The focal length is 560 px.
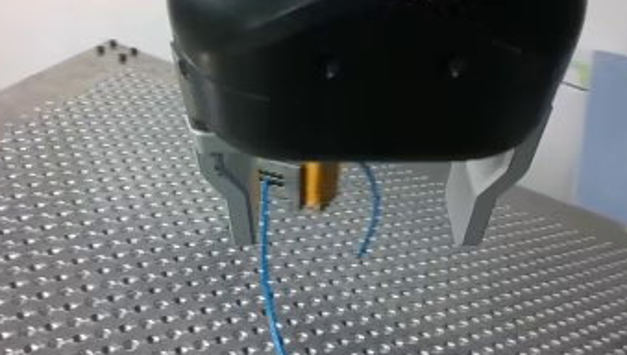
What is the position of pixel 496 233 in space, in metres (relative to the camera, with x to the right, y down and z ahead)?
(0.194, 0.060, 0.597)

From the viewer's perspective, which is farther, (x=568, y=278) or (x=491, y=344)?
(x=568, y=278)

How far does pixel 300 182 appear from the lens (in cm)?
27.9

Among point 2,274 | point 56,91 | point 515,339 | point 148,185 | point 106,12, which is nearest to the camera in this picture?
point 2,274

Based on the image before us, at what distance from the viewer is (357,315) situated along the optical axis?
0.44 m

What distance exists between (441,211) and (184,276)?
30.0cm

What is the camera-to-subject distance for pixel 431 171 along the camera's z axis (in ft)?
2.24

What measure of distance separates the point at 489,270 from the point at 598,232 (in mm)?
208

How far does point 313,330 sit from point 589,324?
0.866 feet

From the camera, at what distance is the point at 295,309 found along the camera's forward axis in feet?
1.40

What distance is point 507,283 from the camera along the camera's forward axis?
0.53m

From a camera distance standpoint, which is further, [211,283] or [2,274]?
[211,283]

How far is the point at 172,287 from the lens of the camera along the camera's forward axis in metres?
0.42

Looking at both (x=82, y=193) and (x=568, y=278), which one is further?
(x=568, y=278)

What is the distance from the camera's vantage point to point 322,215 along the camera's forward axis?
1.782 ft

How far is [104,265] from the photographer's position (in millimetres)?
415

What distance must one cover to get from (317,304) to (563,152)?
812 mm

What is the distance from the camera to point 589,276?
572mm

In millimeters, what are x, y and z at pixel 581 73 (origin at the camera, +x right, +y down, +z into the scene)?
(505, -197, 1073)

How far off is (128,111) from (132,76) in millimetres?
89

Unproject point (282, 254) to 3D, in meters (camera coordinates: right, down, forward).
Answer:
(-0.027, 0.066, 0.481)

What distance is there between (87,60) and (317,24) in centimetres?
68.6

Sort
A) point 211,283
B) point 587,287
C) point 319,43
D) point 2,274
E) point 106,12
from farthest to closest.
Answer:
point 106,12
point 587,287
point 211,283
point 2,274
point 319,43
